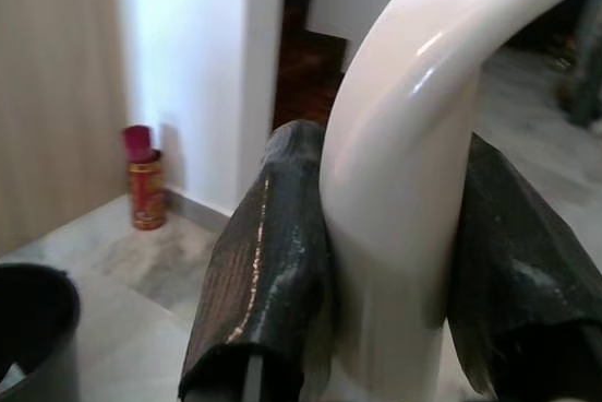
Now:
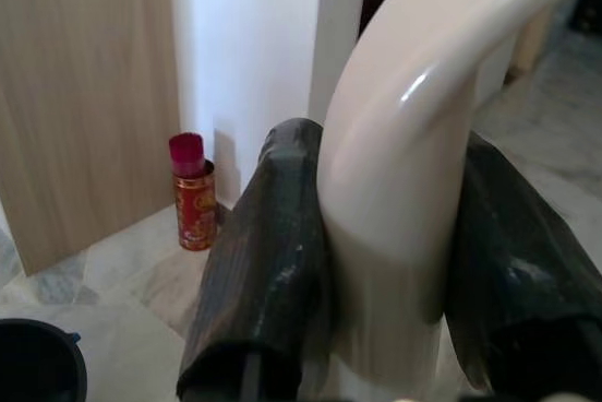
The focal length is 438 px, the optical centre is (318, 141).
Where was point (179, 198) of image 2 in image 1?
[131, 182]
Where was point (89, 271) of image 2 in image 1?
[51, 252]
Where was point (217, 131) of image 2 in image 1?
[164, 123]
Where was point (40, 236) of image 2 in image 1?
[4, 222]
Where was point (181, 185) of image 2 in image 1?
[134, 169]
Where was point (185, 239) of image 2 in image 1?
[139, 219]
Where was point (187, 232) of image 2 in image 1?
[140, 212]
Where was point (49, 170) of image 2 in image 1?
[12, 161]
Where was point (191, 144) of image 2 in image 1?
[141, 134]
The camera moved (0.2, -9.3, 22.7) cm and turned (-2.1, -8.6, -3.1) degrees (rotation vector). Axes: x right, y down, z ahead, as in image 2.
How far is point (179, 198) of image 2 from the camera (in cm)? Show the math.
Match in image 1: (131, 182)
Lens distortion: small
With the camera's turn undone = (131, 182) rotated by (2.1, 8.6, 3.1) degrees = (203, 156)
Parallax in y = 156 - 198 = -42 px
Pixels from centre = 156 - 141 = 15 px
Depth = (focal length × move down - pixels from centre × move ahead) / parallax = (438 × (-9.3) - 15 × 22.7) / (-42) = (-4073.4 - 340.5) / (-42) = -4413.9 / (-42) = 105.1 cm
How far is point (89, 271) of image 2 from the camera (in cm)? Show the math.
Match in image 1: (51, 252)
Lens distortion: small
With the camera's turn undone = (51, 252) rotated by (2.1, 8.6, 3.1) degrees = (131, 216)
Parallax in y = 216 - 271 = -55 px
Pixels from centre = 216 - 141 = 75 px
Depth = (focal length × move down - pixels from centre × move ahead) / parallax = (438 × (-9.3) - 75 × 22.7) / (-55) = (-4073.4 - 1702.5) / (-55) = -5775.9 / (-55) = 105.0 cm
